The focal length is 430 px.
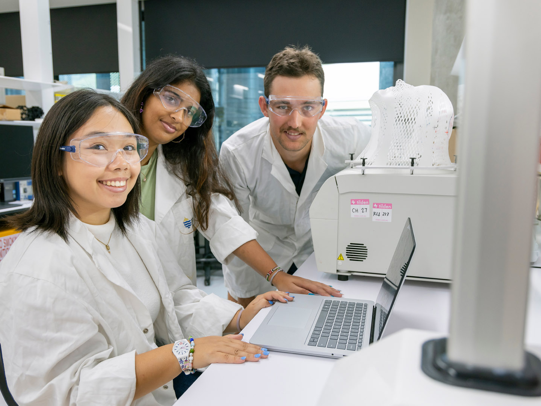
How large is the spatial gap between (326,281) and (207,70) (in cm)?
345

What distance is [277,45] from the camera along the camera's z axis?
4.28m

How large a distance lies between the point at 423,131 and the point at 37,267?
1.28 meters

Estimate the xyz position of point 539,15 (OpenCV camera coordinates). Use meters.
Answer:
(0.16, -0.11, 0.25)

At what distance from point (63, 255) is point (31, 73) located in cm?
330

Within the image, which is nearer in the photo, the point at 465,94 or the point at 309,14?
the point at 465,94

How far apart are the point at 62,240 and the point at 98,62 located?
4.39 meters

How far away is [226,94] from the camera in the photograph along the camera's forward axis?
15.3 ft

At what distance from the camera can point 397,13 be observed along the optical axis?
12.9ft

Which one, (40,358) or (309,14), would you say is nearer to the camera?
(40,358)

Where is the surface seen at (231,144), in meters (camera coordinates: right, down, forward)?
(-0.19, -0.28, 2.09)

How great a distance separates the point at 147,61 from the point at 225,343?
4.32 meters

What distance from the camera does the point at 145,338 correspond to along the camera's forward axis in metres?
1.18

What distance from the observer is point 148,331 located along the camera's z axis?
1231 millimetres

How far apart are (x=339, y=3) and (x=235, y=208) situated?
9.62ft

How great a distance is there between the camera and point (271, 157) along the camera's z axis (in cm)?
206

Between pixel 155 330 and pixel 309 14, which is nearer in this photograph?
pixel 155 330

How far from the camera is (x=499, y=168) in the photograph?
262mm

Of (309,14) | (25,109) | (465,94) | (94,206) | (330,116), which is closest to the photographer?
(465,94)

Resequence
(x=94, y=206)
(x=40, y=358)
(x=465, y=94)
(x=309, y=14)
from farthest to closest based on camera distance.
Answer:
(x=309, y=14) > (x=94, y=206) > (x=40, y=358) > (x=465, y=94)

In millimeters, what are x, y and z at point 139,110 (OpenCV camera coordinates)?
(-477, -335, 1559)

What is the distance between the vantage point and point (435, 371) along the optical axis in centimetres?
31

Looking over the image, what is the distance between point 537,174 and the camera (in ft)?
0.85
